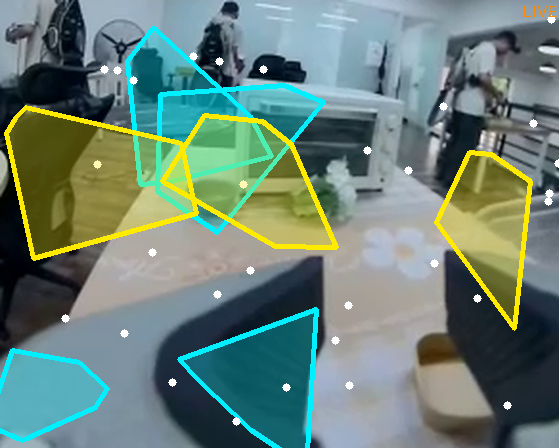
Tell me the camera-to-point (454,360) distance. 33.6 cm.
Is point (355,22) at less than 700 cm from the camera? Yep.
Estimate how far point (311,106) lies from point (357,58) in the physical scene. 475.5 cm.
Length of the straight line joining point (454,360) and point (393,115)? 57.5 cm.
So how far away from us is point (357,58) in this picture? 440.9 cm.
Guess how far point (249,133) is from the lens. 66.2 cm.
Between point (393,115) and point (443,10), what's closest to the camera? Point (393,115).
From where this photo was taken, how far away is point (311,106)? 62.5 cm.
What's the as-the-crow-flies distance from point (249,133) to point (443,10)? 572.4 cm.
